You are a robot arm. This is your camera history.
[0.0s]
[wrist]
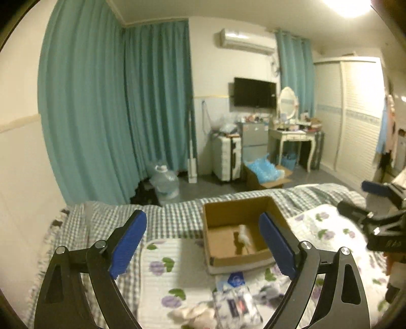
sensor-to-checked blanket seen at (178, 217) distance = 0.54 metres
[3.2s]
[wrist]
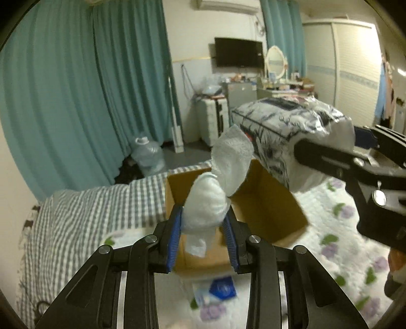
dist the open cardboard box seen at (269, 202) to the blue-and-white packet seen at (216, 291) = 0.21 metres
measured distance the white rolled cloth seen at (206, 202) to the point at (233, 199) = 0.28 metres
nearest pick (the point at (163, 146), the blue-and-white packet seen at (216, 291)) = The blue-and-white packet seen at (216, 291)
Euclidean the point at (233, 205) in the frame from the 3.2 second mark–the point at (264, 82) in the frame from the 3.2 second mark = 2.03 metres
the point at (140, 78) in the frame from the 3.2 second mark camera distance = 1.58 metres
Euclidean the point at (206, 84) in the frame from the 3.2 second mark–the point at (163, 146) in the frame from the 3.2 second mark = 1.04 metres
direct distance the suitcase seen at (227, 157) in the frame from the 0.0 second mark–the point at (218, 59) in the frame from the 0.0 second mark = 1.38 metres
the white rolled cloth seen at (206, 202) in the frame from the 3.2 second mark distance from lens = 0.10 metres
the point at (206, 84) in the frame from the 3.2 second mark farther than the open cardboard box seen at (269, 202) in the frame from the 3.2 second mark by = 1.35 metres
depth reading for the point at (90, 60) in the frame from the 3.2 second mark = 1.08 metres
